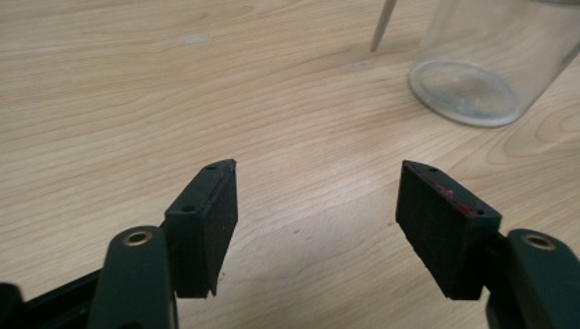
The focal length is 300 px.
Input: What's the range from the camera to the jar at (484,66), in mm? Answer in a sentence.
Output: The jar at (484,66) has a depth from the camera of 160 millimetres.
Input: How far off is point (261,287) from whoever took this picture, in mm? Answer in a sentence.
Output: The photo places point (261,287) at a depth of 122 millimetres.
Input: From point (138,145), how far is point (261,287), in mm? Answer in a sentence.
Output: Taking depth into account, point (138,145) and point (261,287) are 104 millimetres apart.
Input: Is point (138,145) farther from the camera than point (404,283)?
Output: Yes.
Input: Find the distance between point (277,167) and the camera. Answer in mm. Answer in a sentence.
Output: Point (277,167) sits 160 millimetres from the camera.
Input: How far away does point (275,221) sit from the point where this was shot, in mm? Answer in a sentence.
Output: The depth at point (275,221) is 140 millimetres.
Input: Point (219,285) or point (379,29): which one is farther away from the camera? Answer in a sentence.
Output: Between point (219,285) and point (379,29), the greater distance from the camera belongs to point (379,29).
